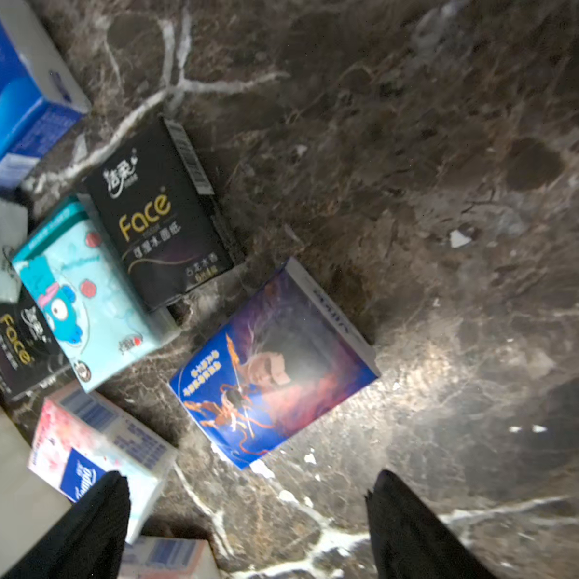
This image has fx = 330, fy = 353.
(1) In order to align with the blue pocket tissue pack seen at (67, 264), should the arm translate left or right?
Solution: That's left.
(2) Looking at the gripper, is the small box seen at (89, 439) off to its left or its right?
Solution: Left, judging by the image.
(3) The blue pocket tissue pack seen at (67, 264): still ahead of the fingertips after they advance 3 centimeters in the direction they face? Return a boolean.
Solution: True
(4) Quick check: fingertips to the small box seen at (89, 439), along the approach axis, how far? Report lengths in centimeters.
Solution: That'd be 5.8 centimeters.
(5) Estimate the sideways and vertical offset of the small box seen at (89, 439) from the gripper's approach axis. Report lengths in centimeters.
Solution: Shift 8.2 centimeters left and 5.1 centimeters down.
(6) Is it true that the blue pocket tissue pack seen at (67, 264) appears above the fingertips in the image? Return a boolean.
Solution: True.
